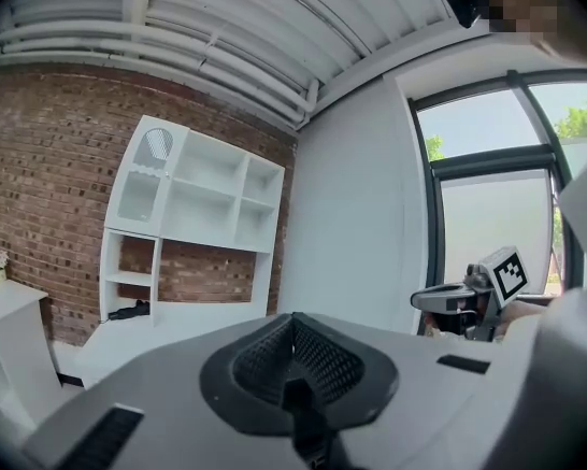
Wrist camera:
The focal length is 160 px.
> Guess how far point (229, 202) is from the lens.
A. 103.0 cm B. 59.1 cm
A
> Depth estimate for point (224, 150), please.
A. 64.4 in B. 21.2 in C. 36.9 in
C
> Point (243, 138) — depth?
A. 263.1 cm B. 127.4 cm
B
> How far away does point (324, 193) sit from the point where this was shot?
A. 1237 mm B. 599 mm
A
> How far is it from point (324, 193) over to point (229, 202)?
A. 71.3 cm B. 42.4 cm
A
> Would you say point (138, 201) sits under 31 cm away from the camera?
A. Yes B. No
B
